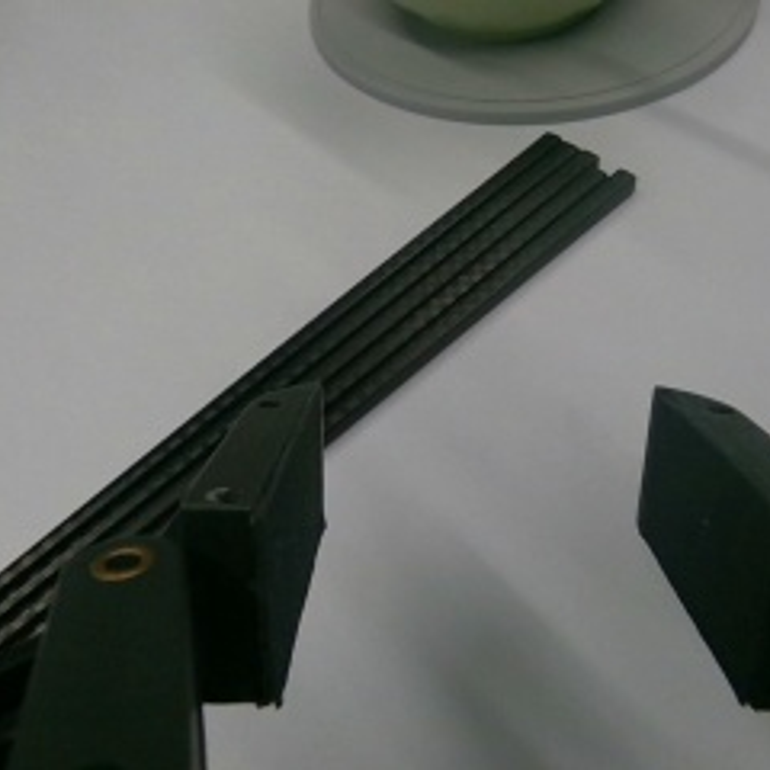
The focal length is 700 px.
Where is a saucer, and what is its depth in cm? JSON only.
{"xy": [537, 72], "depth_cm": 22.1}
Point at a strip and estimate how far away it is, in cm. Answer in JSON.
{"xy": [428, 274], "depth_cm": 17.9}
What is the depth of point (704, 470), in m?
0.083
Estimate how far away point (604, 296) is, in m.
0.174
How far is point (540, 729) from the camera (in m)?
0.122
